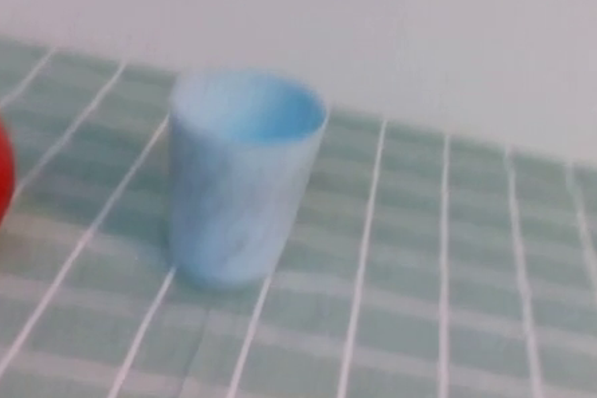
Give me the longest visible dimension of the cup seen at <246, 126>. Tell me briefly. From one end to the other, the cup seen at <246, 126> is roughly 107 mm.
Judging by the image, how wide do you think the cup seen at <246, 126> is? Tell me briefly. The real width of the cup seen at <246, 126> is roughly 63 mm.
